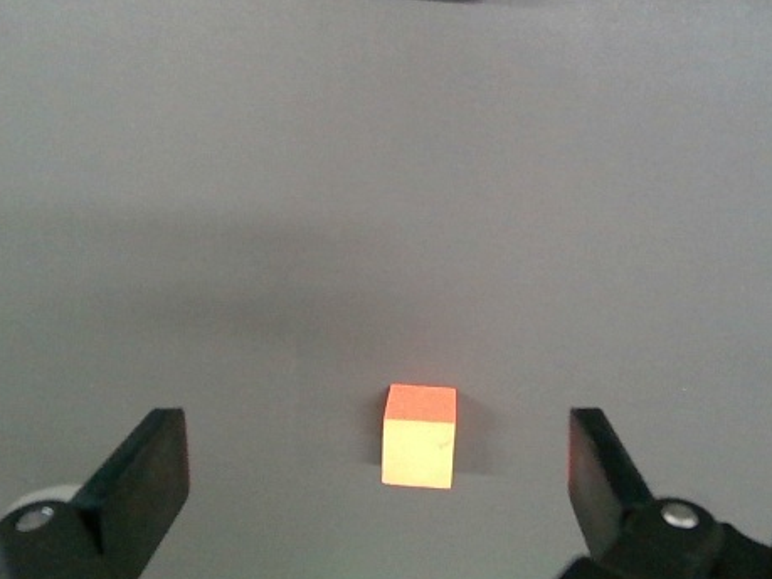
- the orange block width, estimated: 6.1 centimetres.
- the orange block distance to camera: 54.7 centimetres.
